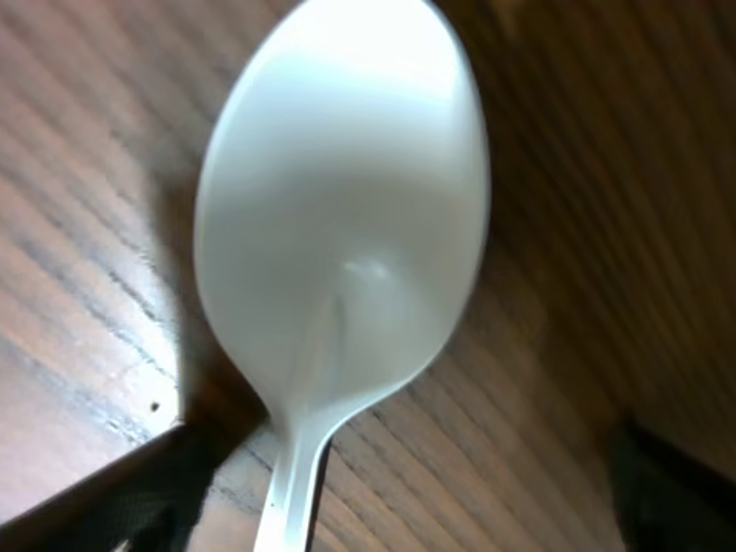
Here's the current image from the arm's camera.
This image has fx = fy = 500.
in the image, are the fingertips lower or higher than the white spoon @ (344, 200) The fingertips are lower in the image.
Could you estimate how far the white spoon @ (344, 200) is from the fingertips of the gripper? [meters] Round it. The white spoon @ (344, 200) is 0.05 meters away.
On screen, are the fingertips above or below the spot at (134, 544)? In the picture, the fingertips are above the spot at (134, 544).
